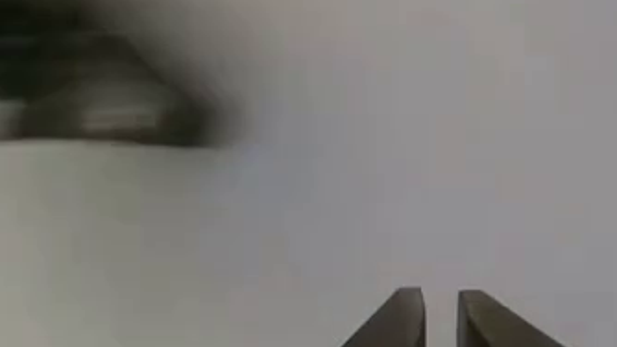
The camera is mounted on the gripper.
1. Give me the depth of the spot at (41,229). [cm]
36.4
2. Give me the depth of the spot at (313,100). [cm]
28.1
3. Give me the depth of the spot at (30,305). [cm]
34.7
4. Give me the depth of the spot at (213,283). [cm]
27.6
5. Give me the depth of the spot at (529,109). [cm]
21.8
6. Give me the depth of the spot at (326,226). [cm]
25.2
